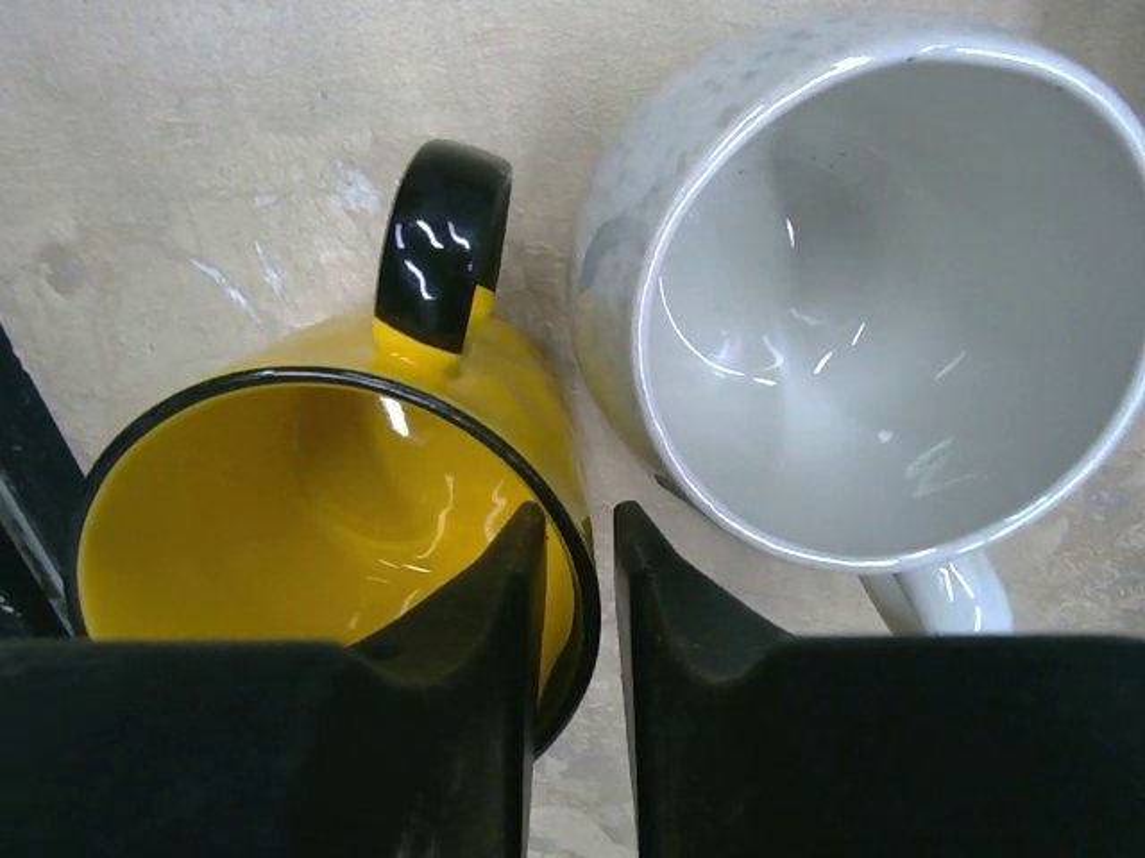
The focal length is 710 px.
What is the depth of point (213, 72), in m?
0.16
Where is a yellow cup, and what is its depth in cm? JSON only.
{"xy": [308, 490], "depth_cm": 16.7}
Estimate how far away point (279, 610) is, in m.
0.15
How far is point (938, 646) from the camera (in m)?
0.04
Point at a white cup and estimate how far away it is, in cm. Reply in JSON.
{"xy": [856, 290], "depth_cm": 18.2}
